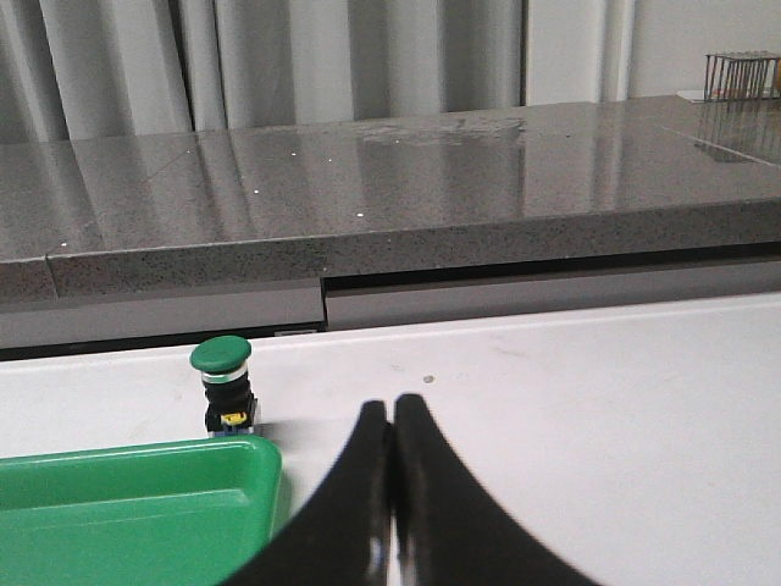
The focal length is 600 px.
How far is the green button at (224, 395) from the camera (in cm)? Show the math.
True span ~ 6.2 cm
Edges: (219, 337), (228, 432)
Span in the image = sqrt((228 - 219)**2 + (432 - 337)**2) = 95 px
Depth = focal length * true span / span in the image = 600 * 6.2 / 95 = 39.2 cm
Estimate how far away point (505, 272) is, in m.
0.564
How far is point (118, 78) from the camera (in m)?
1.098
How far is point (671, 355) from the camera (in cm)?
49.2
